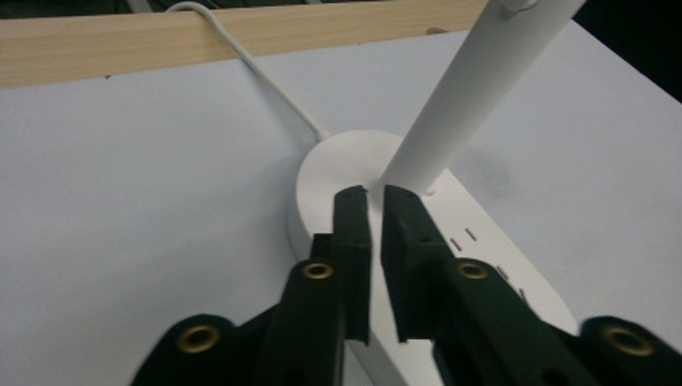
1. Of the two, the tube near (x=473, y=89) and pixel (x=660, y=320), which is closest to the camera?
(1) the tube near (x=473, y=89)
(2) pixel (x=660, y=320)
(1)
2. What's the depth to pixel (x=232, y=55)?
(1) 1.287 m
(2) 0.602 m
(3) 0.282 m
(3)
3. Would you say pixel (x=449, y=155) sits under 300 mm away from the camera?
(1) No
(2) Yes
(2)
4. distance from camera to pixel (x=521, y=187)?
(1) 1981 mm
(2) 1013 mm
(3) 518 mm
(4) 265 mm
(4)
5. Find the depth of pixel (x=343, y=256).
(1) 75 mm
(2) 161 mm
(1)
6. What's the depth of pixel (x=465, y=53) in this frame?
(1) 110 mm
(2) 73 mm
(1)
